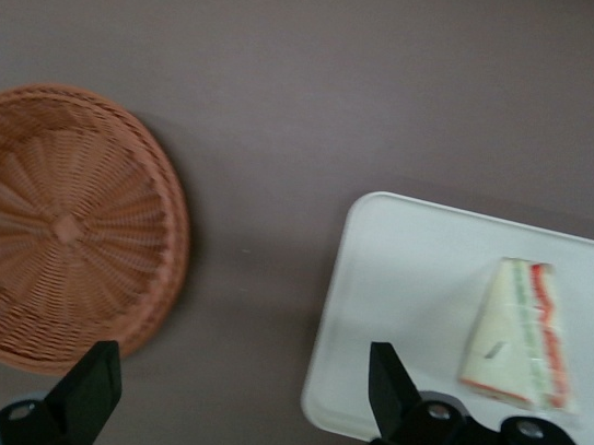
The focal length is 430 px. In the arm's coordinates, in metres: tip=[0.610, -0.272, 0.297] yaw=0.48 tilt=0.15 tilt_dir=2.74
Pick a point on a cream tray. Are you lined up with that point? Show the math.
Cream tray: pixel (397, 260)
Spot straight below the gripper: (293, 246)
Error right in the image ≈ 0.109 m
Error up in the image ≈ -0.016 m
Image right, in the arm's axes = (cos(yaw), sin(yaw)) = (cos(0.48), sin(0.48)) = (0.887, 0.462)
Image up, in the arm's axes = (-sin(yaw), cos(yaw)) = (-0.462, 0.887)
Move = error right × image right + error up × image up = 0.109 × (0.887, 0.462) + (-0.016) × (-0.462, 0.887) = (0.104, 0.036) m
Target = tip + move = (0.610, -0.272) + (0.104, 0.036) = (0.714, -0.236) m
Distance to move = √(0.104² + 0.036²) = 0.110 m
Lined up (within 0.02 m)? 0.110 ≥ 0.02, so no
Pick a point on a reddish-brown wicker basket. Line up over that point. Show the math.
Reddish-brown wicker basket: pixel (53, 227)
Spot straight below the gripper: (293, 246)
Error right in the image ≈ -0.265 m
Error up in the image ≈ 0.022 m
Image right, in the arm's axes = (cos(yaw), sin(yaw)) = (cos(0.48), sin(0.48)) = (0.887, 0.462)
Image up, in the arm's axes = (-sin(yaw), cos(yaw)) = (-0.462, 0.887)
Move = error right × image right + error up × image up = -0.265 × (0.887, 0.462) + 0.022 × (-0.462, 0.887) = (-0.245, -0.103) m
Target = tip + move = (0.610, -0.272) + (-0.245, -0.103) = (0.365, -0.375) m
Distance to move = √((-0.245)² + (-0.103)²) = 0.266 m
Lined up before moving (within 0.02 m)? 0.266 ≥ 0.02, so no
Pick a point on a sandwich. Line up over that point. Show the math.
Sandwich: pixel (515, 337)
Spot straight below the gripper: (293, 246)
Error right in the image ≈ 0.202 m
Error up in the image ≈ -0.075 m
Image right, in the arm's axes = (cos(yaw), sin(yaw)) = (cos(0.48), sin(0.48)) = (0.887, 0.462)
Image up, in the arm's axes = (-sin(yaw), cos(yaw)) = (-0.462, 0.887)
Move = error right × image right + error up × image up = 0.202 × (0.887, 0.462) + (-0.075) × (-0.462, 0.887) = (0.214, 0.027) m
Target = tip + move = (0.610, -0.272) + (0.214, 0.027) = (0.824, -0.245) m
Distance to move = √(0.214² + 0.027²) = 0.216 m
Lined up before moving (within 0.02 m)? 0.216 ≥ 0.02, so no
